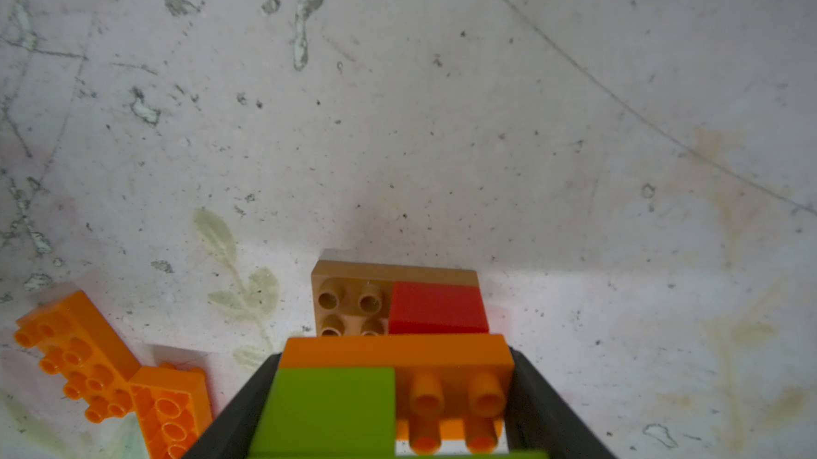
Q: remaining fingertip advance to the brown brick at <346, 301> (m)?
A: 0.027 metres
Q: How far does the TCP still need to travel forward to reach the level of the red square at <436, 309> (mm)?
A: 15 millimetres
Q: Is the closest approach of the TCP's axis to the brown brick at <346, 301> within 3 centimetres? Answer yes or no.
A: yes
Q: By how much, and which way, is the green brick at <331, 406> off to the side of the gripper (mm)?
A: left: 15 millimetres
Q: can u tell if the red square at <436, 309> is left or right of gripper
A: right
